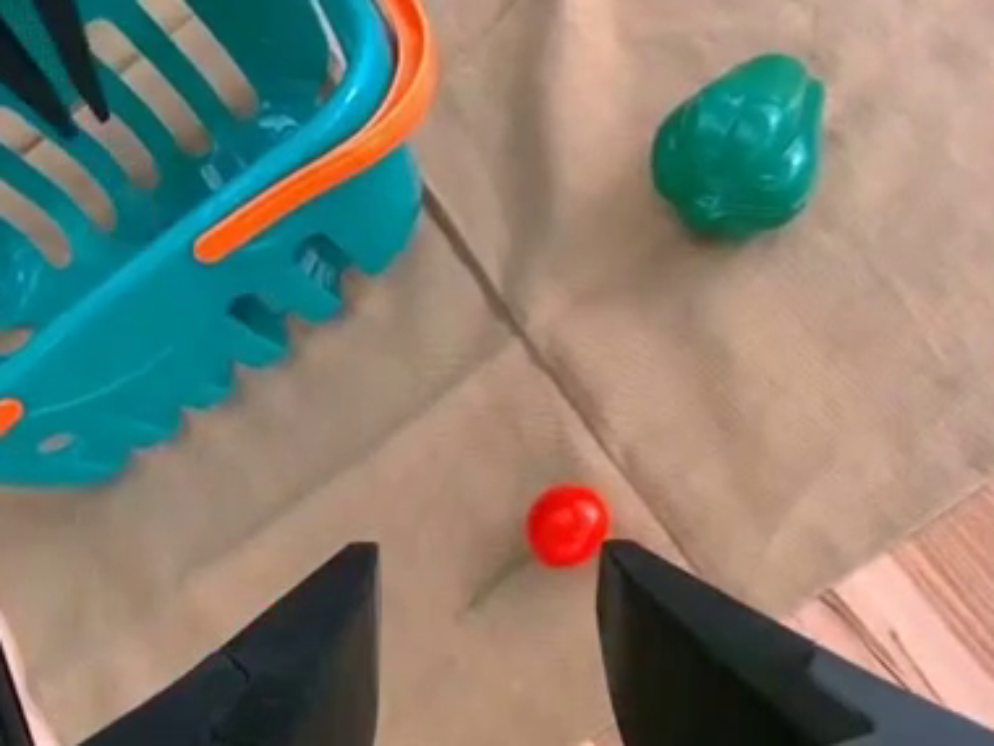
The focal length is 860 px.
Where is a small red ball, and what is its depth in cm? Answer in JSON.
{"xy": [566, 527], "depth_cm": 25.3}
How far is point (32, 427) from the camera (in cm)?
25.7
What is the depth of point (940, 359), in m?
0.246
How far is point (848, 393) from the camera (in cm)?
25.3
